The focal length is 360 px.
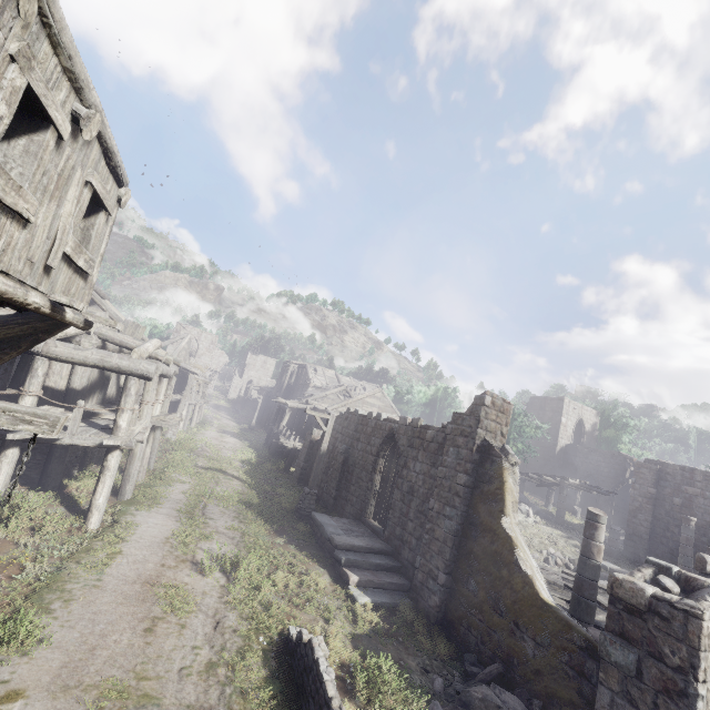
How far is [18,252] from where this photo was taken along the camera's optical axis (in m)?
4.47

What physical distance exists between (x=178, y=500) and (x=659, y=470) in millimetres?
27909

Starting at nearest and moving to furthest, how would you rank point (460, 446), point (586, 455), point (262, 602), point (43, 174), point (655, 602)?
1. point (43, 174)
2. point (655, 602)
3. point (262, 602)
4. point (460, 446)
5. point (586, 455)

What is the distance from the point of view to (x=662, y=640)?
5.82 meters

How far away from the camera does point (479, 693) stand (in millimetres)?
7098

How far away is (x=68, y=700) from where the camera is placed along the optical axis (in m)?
5.15

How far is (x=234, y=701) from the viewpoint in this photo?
5.89 m

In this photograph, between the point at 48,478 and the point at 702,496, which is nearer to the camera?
the point at 48,478

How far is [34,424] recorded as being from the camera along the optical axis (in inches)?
127

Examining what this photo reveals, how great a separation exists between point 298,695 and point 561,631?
5452 mm

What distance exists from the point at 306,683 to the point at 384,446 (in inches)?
395

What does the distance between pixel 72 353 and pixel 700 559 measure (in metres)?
16.4

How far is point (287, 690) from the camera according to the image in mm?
6551

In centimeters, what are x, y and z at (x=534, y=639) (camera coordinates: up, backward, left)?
(-633, -790, -399)

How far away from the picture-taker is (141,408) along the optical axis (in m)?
12.9

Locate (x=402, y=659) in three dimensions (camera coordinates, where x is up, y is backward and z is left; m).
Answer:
(-7.24, -8.45, -1.12)

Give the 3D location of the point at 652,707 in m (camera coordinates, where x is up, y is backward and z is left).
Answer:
(-5.65, -5.70, -4.78)

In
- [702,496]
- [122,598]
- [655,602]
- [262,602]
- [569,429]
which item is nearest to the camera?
[655,602]

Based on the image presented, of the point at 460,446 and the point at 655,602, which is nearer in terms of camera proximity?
the point at 655,602

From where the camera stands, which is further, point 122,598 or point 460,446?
point 460,446

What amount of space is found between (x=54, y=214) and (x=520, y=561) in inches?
460

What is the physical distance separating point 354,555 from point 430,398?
106ft

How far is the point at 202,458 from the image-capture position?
70.1 ft
